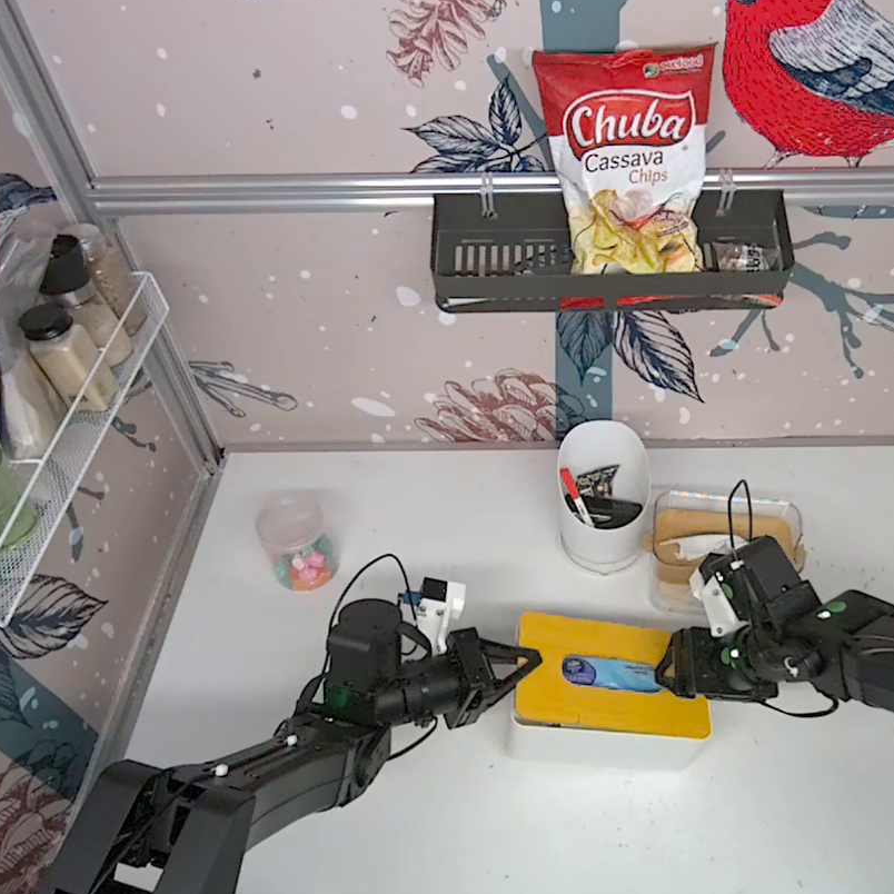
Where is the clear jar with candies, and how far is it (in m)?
(300, 537), 1.006 m
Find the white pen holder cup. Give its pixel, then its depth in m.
(603, 466), 1.054 m
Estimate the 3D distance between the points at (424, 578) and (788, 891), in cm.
49.8
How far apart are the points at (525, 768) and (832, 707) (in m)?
0.360
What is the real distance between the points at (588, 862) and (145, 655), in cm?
64.1
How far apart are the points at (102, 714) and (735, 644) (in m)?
0.779
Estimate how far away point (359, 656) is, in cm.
69.3
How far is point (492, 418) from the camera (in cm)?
125.4
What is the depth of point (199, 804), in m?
0.468
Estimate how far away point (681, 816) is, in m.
0.884
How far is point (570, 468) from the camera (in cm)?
103.4
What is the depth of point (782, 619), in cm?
69.2
